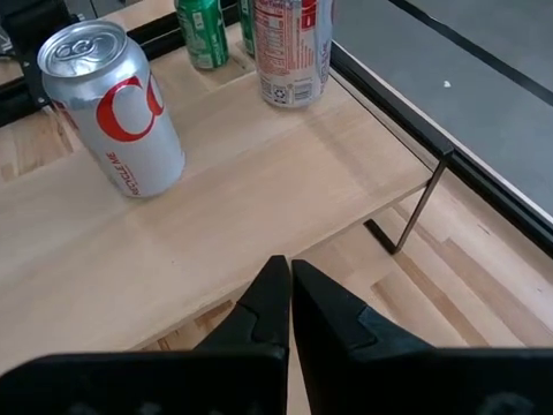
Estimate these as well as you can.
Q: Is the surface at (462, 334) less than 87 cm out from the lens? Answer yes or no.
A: yes
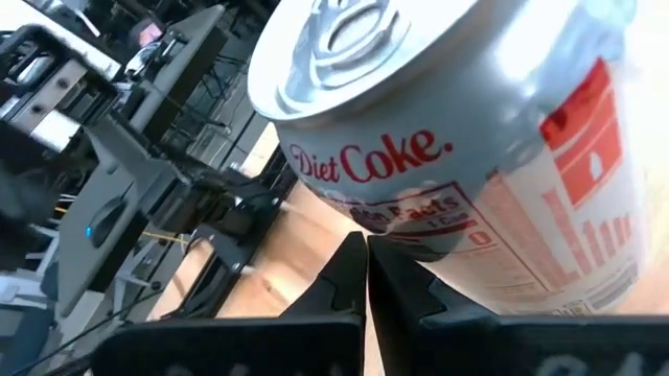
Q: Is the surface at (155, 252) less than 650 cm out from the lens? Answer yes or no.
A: yes
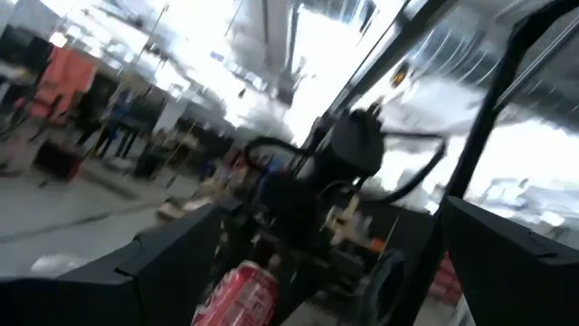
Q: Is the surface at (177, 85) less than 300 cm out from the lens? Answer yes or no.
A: no
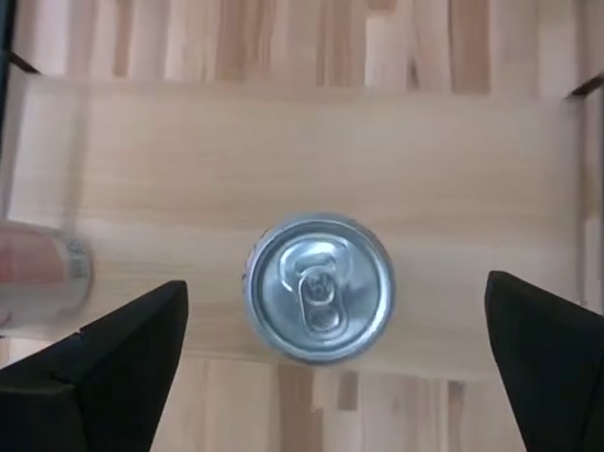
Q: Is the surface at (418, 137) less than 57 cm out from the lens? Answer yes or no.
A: yes
